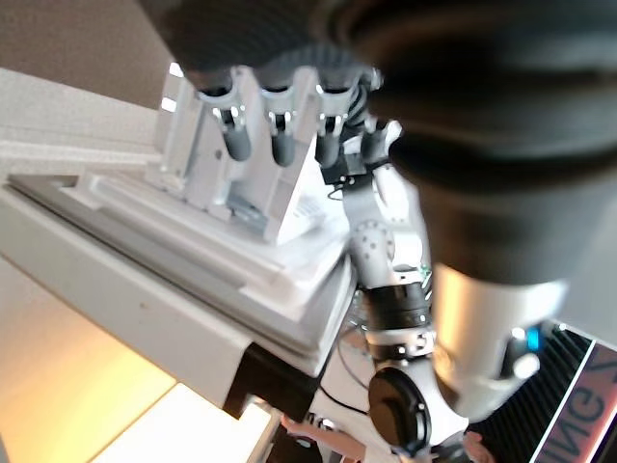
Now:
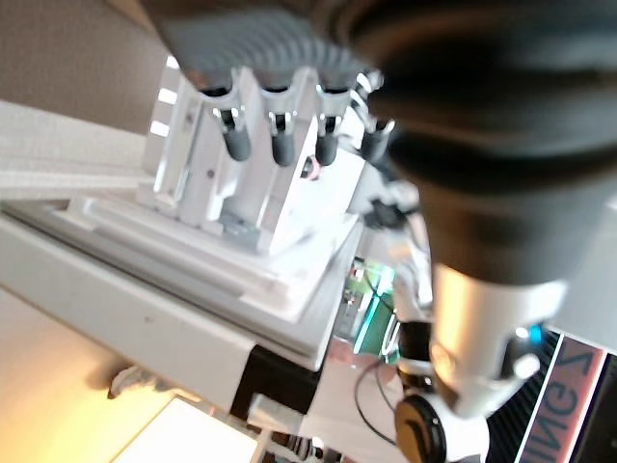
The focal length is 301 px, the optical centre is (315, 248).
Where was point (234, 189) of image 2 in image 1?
[243, 172]
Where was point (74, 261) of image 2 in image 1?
[74, 242]
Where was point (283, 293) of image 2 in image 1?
[287, 287]
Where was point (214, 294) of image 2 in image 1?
[213, 284]
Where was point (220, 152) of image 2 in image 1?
hidden
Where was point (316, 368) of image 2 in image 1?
[316, 373]
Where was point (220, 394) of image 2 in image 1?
[212, 392]
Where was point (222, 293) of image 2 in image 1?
[222, 283]
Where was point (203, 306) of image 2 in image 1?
[200, 296]
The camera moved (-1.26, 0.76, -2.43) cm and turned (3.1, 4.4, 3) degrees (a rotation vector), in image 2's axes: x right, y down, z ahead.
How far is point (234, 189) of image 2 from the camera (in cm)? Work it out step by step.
In image 1: (243, 172)
Lens distortion: small
Corrected for the turn = (243, 172) rotated by (-3.1, -4.4, -3) degrees = (216, 192)
Disparity in x = 216 - 234 = -18 px
Pixels from centre = 216 - 315 = -99 px
Depth = (focal length * move right - pixels from centre * move ahead) / disparity = (301 * (-1.26) - (-99) * (-2.43)) / (-18) = (-379.26 - 240.57) / (-18) = -619.83 / (-18) = 34.4 cm
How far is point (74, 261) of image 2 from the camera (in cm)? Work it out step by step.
In image 1: (74, 242)
Lens distortion: small
Corrected for the turn = (74, 242) rotated by (-3.1, -4.4, -3) degrees = (34, 273)
Disparity in x = 34 - 74 = -40 px
Pixels from centre = 34 - 315 = -281 px
Depth = (focal length * move right - pixels from centre * move ahead) / disparity = (301 * (-1.26) - (-281) * (-2.43)) / (-40) = (-379.26 - 682.83) / (-40) = -1062.09 / (-40) = 26.6 cm
